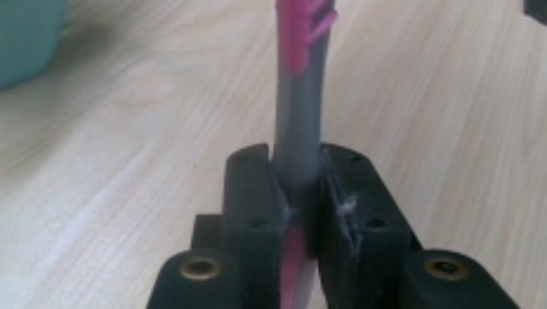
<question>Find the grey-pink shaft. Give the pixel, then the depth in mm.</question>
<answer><295, 145>, 89 millimeters</answer>
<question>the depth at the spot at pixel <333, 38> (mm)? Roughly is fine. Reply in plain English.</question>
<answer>Relative to the camera, the spot at pixel <333, 38> sits at a depth of 289 millimeters.</answer>
